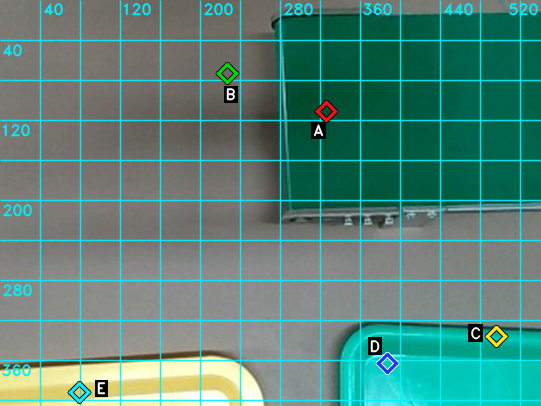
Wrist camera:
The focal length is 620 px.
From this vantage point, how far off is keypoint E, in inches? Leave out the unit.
17.9

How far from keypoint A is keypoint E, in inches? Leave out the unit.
10.9

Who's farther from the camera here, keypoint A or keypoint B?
keypoint B

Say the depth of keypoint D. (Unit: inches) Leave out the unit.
19.1

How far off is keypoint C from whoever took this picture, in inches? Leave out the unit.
18.7

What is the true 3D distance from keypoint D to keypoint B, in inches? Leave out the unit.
10.6

